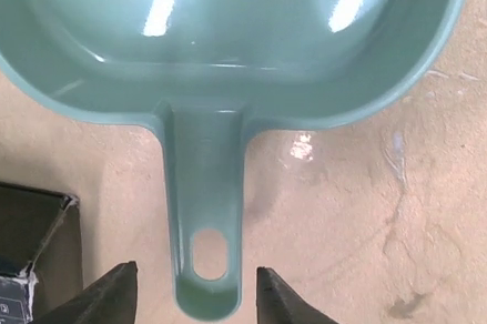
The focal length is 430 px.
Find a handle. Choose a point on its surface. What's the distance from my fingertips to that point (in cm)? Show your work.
Where the fingertips would meet: pixel (195, 274), depth: about 14.8 cm
Handle: pixel (203, 147), depth: about 14.6 cm
Ahead = object depth - fingertip depth = 14.6 - 14.8 = -0.2 cm
Right of the fingertips: about 0.3 cm
Down from the fingertips: about -4.3 cm
Distance = sqrt(ahead^2 + right^2 + down^2) = sqrt((-0.2)^2 + 0.3^2 + (-4.3)^2) = 4.3 cm
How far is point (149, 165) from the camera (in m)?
0.186
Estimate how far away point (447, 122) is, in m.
0.159
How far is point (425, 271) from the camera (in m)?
0.205
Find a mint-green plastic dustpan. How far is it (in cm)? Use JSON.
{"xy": [210, 41], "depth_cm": 15.0}
